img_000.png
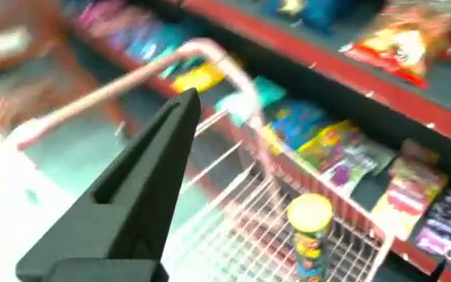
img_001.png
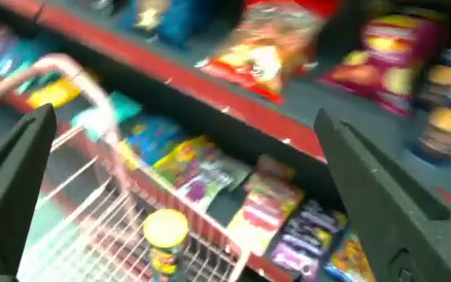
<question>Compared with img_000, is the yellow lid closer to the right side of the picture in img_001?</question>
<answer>no</answer>
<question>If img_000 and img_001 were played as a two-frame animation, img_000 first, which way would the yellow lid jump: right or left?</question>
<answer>left</answer>
